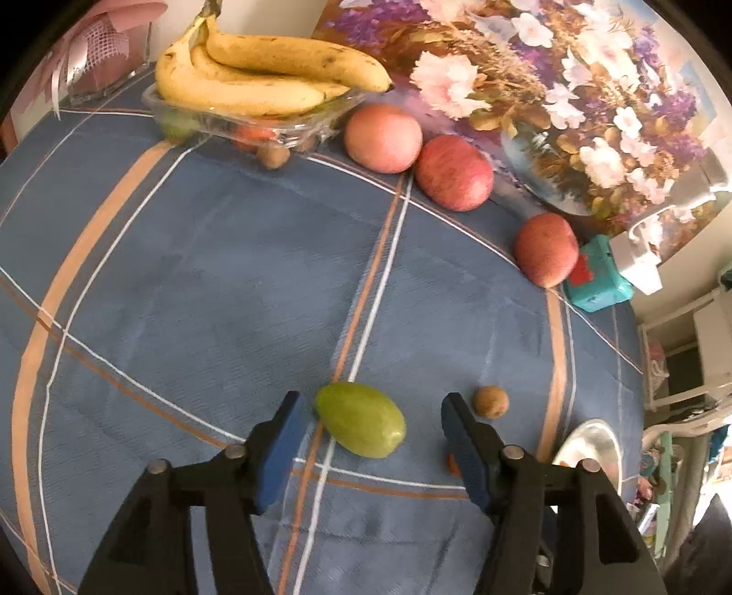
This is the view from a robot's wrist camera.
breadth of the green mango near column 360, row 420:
51 millimeters
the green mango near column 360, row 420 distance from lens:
136 millimeters
